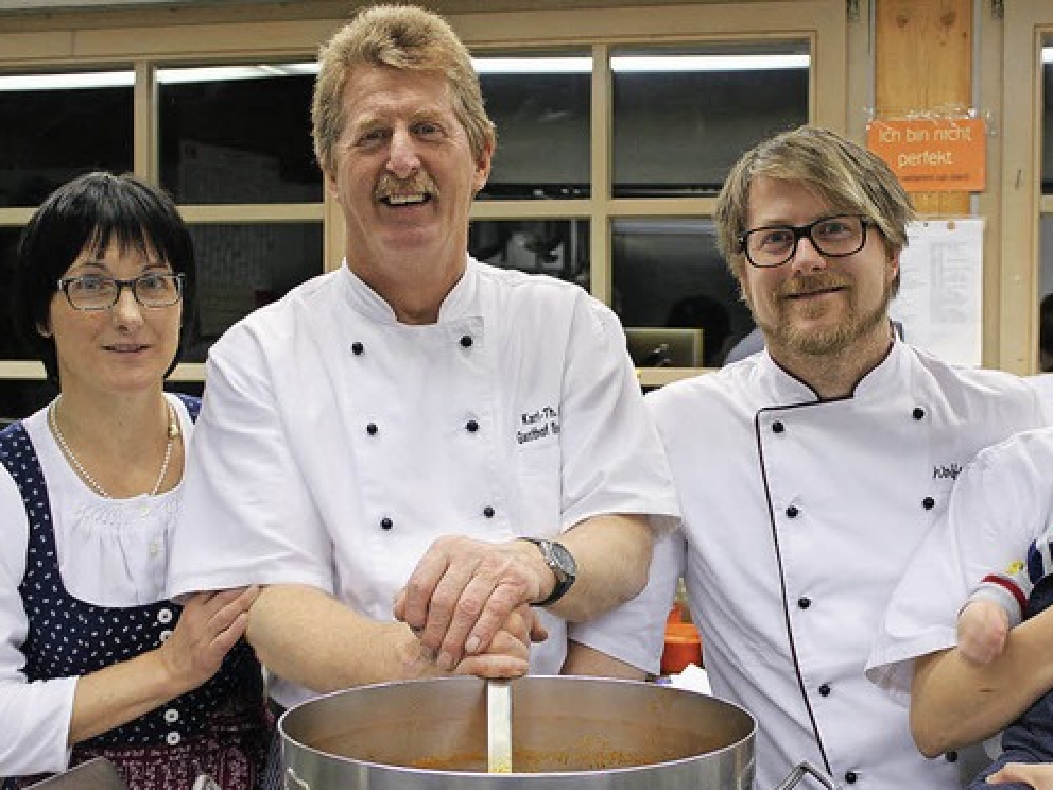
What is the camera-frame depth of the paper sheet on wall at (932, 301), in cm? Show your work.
Opposite edges: (958, 217), (955, 365)
Physical size across the line of sight ≈ 34.2 cm
Size in pixels = √((958 − 955)² + (365 − 217)²) = 148 px
Focal length ≈ 1370 px
Depth = focal length × physical size / size in pixels = 1370 × 34.2 / 148 = 316.6 cm
